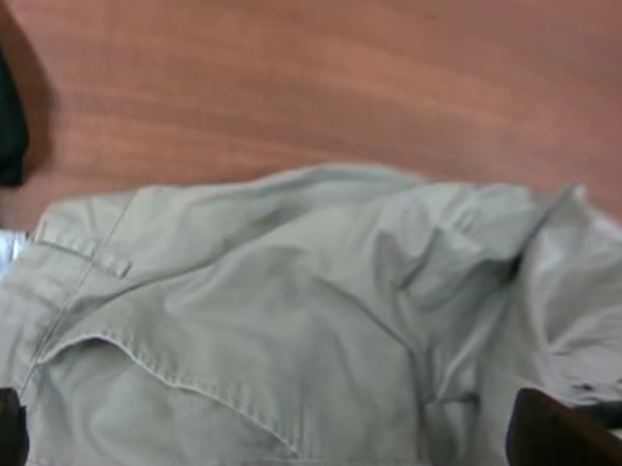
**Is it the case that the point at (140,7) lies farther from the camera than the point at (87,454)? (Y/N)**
Y

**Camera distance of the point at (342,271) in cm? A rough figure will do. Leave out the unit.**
34

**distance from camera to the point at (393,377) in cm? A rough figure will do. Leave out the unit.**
34

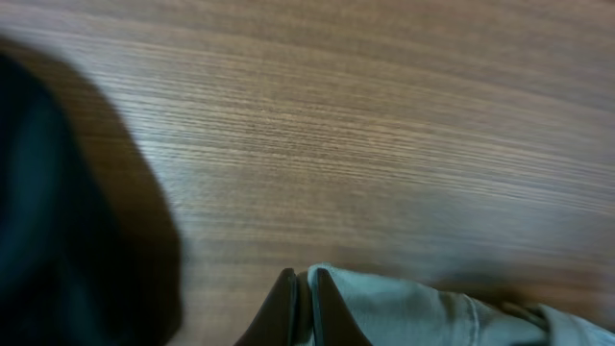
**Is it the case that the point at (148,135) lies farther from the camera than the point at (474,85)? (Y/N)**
N

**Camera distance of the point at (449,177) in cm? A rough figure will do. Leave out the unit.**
21

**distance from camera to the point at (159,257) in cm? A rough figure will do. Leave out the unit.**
17

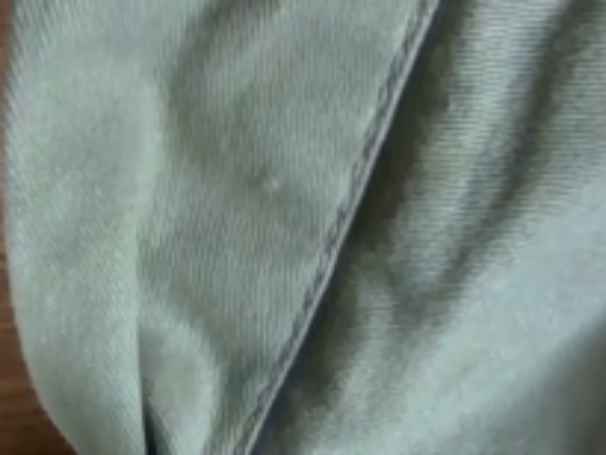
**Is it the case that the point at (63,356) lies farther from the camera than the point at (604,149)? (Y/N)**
N

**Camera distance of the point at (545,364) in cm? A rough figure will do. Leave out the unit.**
14

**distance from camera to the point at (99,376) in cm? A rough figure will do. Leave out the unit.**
10

